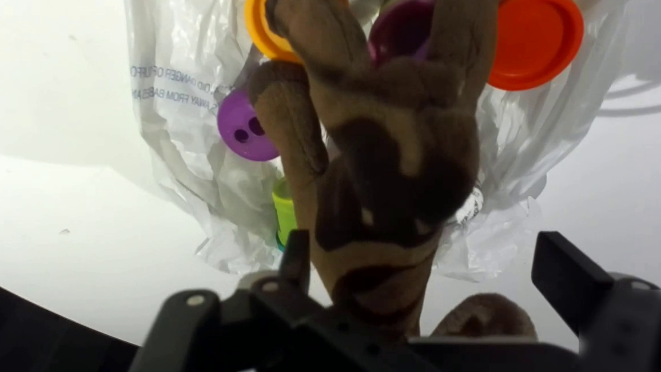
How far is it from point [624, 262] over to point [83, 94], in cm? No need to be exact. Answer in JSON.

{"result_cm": 51}

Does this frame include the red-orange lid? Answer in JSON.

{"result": true}

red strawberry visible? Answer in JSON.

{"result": false}

